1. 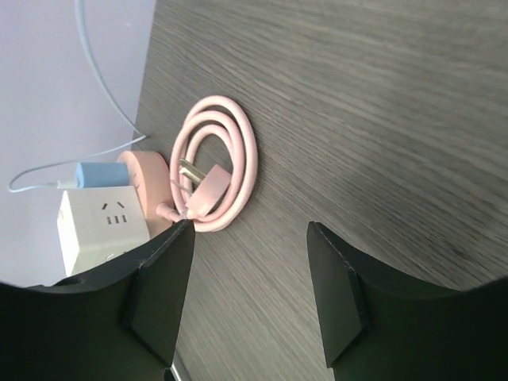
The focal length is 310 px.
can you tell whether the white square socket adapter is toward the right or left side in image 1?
left
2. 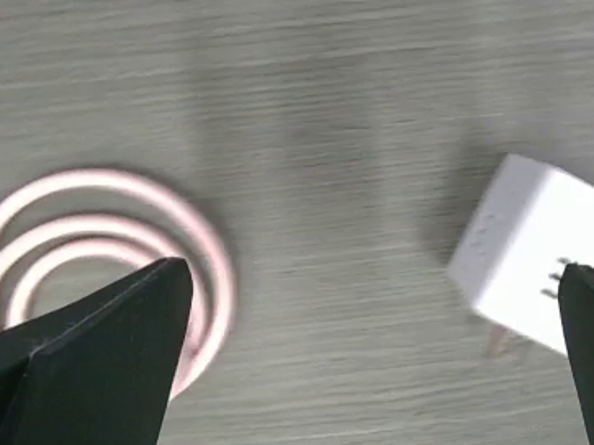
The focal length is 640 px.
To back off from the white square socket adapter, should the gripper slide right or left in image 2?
left
